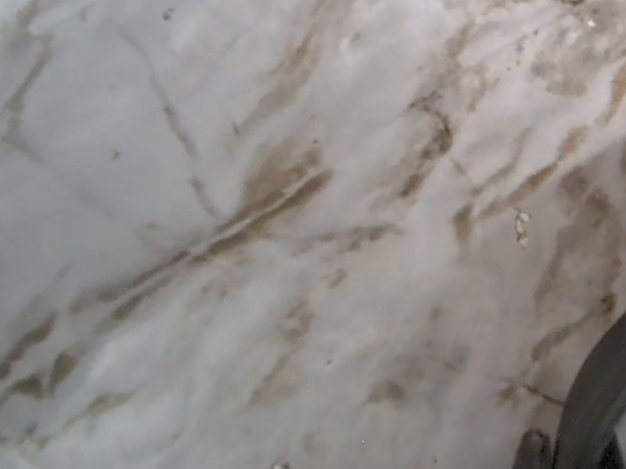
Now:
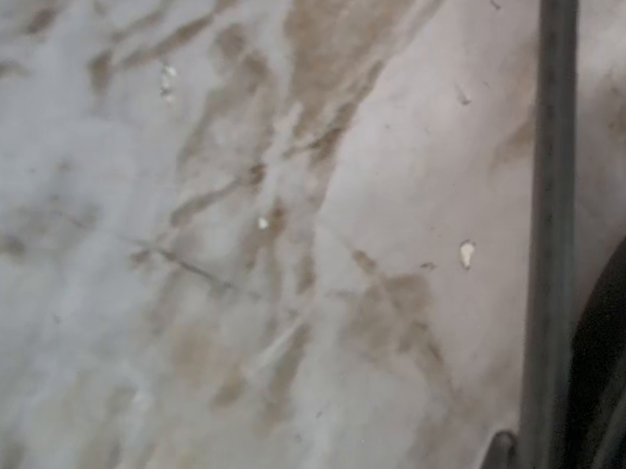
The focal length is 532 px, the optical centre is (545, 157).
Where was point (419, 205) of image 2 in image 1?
out of view
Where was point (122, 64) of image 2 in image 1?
[481, 215]
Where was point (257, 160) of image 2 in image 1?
[607, 290]
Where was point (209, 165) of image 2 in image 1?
[563, 299]
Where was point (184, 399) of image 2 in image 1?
out of view
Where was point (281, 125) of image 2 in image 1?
out of view
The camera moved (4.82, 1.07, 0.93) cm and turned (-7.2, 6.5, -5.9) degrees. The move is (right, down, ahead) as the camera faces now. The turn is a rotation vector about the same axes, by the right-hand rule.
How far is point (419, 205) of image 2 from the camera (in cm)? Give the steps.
Match in image 1: out of view, so can't triangulate
Depth ≈ 9.3 cm
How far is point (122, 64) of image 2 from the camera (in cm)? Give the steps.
Match in image 1: (481, 215)
Lens distortion: small
Corrected for the turn = (481, 215) rotated by (7.2, -6.5, 5.9) degrees = (417, 138)
Parallax in x = 417 − 122 = 295 px
Pixels from centre = 417 − 545 = -128 px
Depth = (focal length × move right − pixels from centre × move ahead) ÷ parallax = (532 × 4.82 − (-128) × 0.93) ÷ 295 = (2564.24 − (-119.04)) ÷ 295 = 2683.28 ÷ 295 = 9.1 cm
